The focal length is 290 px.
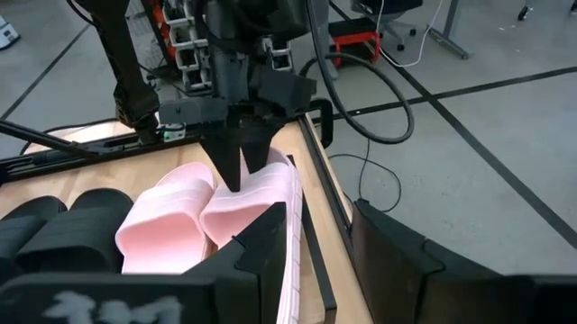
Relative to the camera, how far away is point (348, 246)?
482 mm

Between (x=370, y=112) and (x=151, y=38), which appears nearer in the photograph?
(x=370, y=112)

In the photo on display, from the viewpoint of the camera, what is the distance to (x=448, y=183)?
62.48 inches

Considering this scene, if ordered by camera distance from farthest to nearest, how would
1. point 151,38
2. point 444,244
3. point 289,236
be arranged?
1. point 151,38
2. point 444,244
3. point 289,236

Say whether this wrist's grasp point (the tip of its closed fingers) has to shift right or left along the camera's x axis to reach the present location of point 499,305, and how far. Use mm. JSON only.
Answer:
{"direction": "right", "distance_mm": 18}

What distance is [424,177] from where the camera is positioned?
1.63 meters

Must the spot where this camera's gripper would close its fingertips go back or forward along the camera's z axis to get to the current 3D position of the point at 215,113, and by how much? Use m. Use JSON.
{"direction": "forward", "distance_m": 0.148}

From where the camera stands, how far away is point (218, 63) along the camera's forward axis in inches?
11.58

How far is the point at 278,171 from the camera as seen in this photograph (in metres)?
0.33

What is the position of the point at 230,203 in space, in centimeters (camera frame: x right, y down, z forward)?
(-6.2, 4.1, 30.5)

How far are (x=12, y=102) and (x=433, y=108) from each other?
3575 mm

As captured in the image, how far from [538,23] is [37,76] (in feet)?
16.50

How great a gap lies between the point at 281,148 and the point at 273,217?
590 millimetres

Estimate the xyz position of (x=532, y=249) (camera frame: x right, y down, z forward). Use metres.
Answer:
(1.062, 0.374, 1.272)

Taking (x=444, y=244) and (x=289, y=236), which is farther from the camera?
(x=444, y=244)

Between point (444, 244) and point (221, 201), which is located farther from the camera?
point (444, 244)

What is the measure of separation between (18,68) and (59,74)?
0.57m

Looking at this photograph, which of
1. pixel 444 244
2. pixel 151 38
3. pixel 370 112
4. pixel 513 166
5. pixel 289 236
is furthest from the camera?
pixel 151 38

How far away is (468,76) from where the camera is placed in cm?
231.8

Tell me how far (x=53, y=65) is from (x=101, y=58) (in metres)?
0.51

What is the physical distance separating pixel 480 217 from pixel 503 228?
0.334 feet

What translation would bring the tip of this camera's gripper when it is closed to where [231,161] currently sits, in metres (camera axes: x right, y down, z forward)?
(-0.072, -0.022, 0.200)

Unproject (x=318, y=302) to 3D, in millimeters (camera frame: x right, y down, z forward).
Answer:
(28, 136, 286)

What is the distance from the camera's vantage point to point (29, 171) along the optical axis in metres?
0.69

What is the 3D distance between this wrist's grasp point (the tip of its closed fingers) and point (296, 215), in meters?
0.20

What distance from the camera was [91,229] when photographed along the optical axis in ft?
1.01

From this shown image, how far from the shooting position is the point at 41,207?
0.38 m
